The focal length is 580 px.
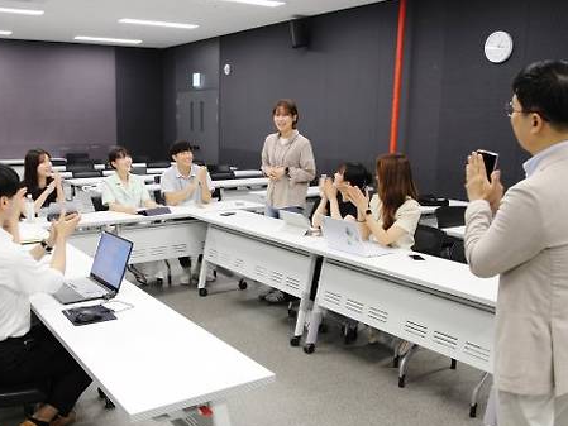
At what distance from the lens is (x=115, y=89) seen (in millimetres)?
12034

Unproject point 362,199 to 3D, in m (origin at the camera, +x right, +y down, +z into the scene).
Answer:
(0.48, -0.08, 3.56)

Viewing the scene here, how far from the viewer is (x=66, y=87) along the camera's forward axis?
1149cm

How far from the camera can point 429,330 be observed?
3.14 metres

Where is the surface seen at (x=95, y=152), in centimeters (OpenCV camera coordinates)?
(-390, -125, 1187)

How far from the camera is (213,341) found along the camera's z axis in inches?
86.0

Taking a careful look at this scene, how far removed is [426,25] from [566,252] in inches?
228

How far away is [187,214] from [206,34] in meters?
6.13

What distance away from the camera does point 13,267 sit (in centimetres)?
222

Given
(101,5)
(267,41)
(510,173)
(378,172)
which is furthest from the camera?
(267,41)

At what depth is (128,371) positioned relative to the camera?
1920 mm

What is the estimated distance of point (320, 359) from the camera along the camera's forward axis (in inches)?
149

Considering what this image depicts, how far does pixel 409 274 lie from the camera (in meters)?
3.13

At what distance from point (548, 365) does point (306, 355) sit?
236 cm

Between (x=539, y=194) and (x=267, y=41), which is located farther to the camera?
(x=267, y=41)

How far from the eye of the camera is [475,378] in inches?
140

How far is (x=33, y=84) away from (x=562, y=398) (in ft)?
37.5

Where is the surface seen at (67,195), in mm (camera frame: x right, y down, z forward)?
(-2684, -219, 7082)

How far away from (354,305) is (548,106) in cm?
224

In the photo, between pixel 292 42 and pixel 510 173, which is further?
pixel 292 42

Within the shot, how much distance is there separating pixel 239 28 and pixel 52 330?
8023 millimetres

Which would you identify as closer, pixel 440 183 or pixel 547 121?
pixel 547 121

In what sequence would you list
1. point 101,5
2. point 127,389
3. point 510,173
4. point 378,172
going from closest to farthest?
1. point 127,389
2. point 378,172
3. point 510,173
4. point 101,5
